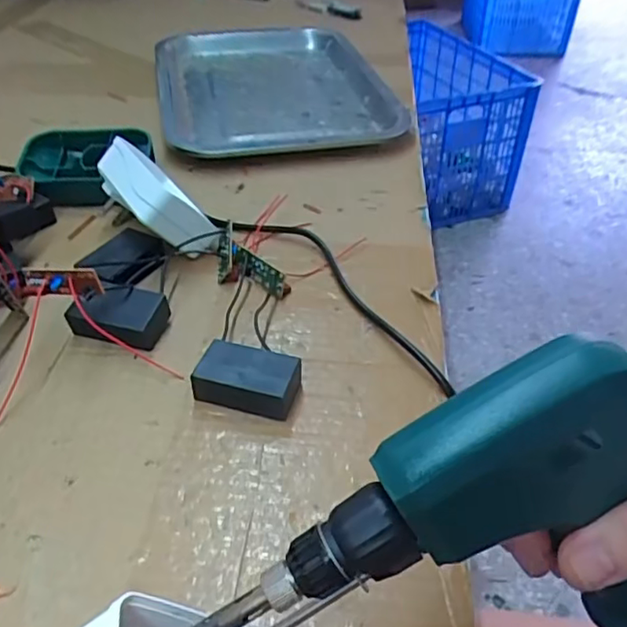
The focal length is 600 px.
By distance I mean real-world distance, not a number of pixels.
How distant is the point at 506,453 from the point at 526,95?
1.964 metres

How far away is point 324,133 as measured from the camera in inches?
21.07

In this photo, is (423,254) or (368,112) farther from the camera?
(368,112)

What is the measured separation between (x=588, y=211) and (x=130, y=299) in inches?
83.76

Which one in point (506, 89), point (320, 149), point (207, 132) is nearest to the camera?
point (320, 149)

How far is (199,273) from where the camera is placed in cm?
38.1

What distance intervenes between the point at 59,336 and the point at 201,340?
79mm

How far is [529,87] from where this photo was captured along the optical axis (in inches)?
73.17

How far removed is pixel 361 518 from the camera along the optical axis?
0.173 m

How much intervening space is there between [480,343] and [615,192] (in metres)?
1.124

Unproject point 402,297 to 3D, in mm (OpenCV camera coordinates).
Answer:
(54, -10, 368)

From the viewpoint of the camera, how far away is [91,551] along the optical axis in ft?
0.795

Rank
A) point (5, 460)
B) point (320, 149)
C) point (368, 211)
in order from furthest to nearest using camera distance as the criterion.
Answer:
1. point (320, 149)
2. point (368, 211)
3. point (5, 460)

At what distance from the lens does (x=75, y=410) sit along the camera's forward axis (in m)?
0.299

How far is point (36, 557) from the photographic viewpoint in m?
0.240

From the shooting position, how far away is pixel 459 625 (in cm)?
22.4

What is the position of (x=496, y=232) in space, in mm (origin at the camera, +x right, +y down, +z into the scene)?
(599, -264, 1983)

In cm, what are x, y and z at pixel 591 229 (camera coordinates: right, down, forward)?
(93.5, -28.2, 203.6)

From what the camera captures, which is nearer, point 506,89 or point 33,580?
point 33,580

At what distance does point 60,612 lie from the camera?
0.224m

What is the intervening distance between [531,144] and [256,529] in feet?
8.637

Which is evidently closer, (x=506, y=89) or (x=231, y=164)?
(x=231, y=164)

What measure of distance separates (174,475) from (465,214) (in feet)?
6.186
